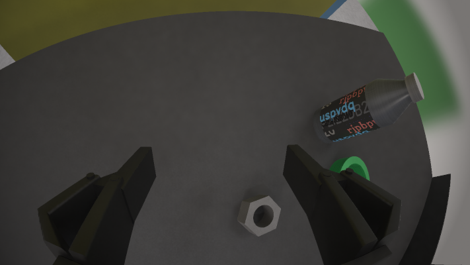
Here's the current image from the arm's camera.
Prompt: Fingertips: closer than 26cm to the nut?
a: No b: Yes
Response: b

Prompt: Point the gripper at the bottle: going by the camera picture, up or down?
a: up b: down
Response: a

Prompt: Is the fingertip distance to the point at (282, 26) shorter than 40cm?
a: No b: Yes
Response: b

Prompt: What do the fingertips have to move, sideways, up/down and forward/back, to reach the point at (144, 119)?
a: left by 7.6cm, up by 1.1cm and forward by 6.9cm b: right by 7.6cm, up by 1.1cm and forward by 6.9cm
Response: a

Prompt: Is the point at (85, 139) located at the right of the gripper, in this picture?
a: No b: Yes
Response: a

